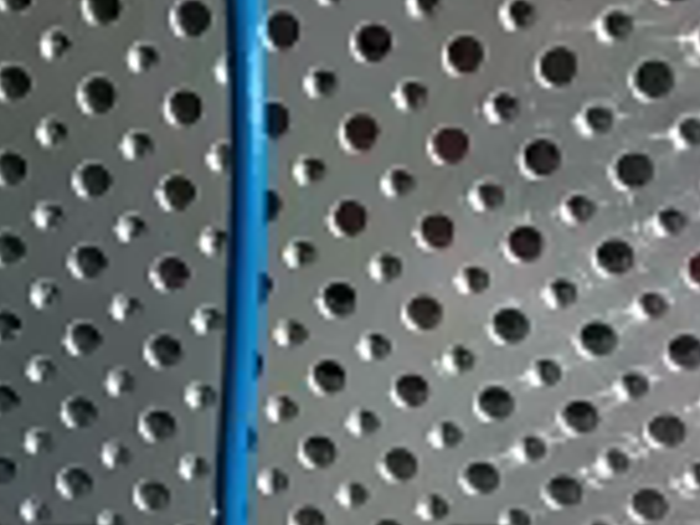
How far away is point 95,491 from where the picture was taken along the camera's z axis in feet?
1.268

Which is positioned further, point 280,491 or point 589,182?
point 280,491

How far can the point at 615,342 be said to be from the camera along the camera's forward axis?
0.362 metres

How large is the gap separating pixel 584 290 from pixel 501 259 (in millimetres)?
20

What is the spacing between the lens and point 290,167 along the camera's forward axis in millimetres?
353

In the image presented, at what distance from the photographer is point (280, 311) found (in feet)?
1.198

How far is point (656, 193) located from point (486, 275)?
0.138 feet

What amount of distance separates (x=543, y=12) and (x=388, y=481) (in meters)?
0.117

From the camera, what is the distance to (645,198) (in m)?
0.349

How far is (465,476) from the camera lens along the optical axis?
37.8 centimetres

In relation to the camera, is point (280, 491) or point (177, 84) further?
point (280, 491)

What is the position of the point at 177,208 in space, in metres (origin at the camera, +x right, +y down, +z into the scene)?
(-0.040, -0.013, 0.361)

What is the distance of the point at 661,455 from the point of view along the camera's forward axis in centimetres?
36.9

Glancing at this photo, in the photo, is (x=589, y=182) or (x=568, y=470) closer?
(x=589, y=182)

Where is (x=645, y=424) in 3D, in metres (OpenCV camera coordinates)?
(0.069, 0.038, 0.366)

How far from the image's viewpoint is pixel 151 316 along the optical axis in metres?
0.369

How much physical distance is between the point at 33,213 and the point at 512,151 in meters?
0.112

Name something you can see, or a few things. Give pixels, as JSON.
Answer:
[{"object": "blue cable", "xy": [239, 162]}]
